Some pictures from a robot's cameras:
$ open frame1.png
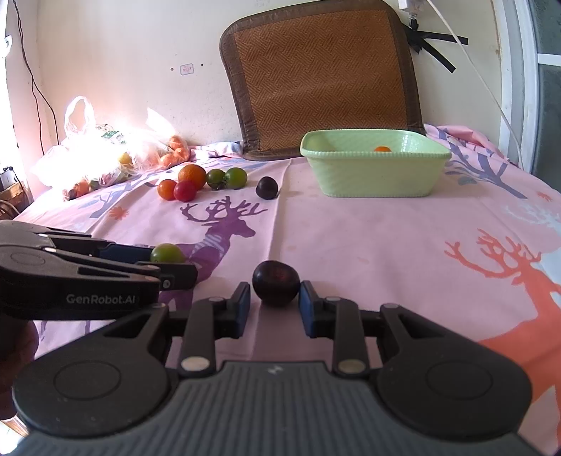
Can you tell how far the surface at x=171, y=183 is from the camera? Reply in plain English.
12.9 inches or so.

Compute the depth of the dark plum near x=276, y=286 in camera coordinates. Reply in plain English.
5.3 inches or so.

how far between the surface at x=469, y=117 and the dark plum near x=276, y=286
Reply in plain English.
Just about 24.3 inches.

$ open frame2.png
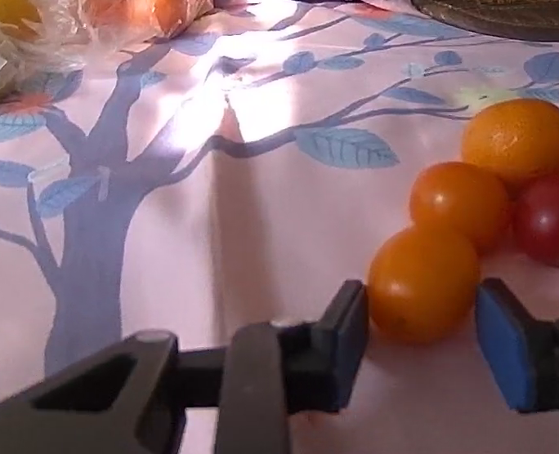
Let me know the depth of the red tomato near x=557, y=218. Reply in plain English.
Looks like 6.7 inches.

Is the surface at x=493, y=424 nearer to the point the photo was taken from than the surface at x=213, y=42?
yes

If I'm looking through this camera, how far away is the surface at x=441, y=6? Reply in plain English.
Approximately 14.1 inches.

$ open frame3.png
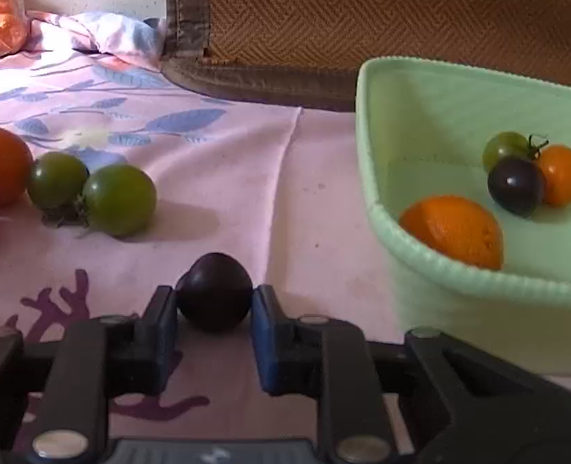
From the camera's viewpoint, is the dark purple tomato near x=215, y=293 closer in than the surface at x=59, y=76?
yes

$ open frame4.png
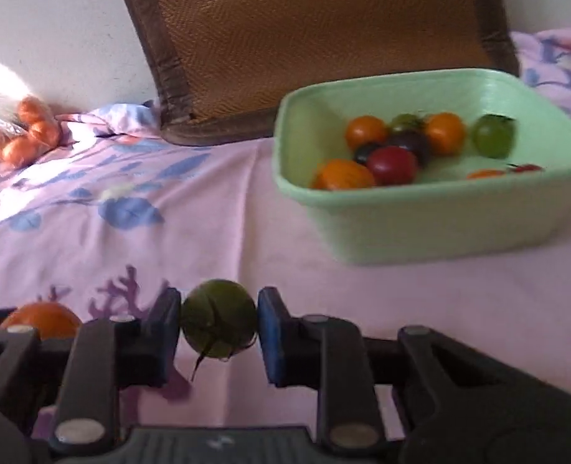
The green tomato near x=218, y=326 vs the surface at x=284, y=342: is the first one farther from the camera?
yes

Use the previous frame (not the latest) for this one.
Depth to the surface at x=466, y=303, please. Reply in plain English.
Roughly 5.1 inches from the viewpoint.

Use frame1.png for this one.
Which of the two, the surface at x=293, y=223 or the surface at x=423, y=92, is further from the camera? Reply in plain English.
The surface at x=423, y=92 lies farther out.

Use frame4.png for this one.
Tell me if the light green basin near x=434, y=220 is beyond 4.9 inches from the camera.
yes

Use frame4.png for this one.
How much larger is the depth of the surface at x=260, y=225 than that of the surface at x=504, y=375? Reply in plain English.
Just about 8.2 inches.

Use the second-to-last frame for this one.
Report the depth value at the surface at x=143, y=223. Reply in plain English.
The surface at x=143, y=223 sits about 7.7 inches away.

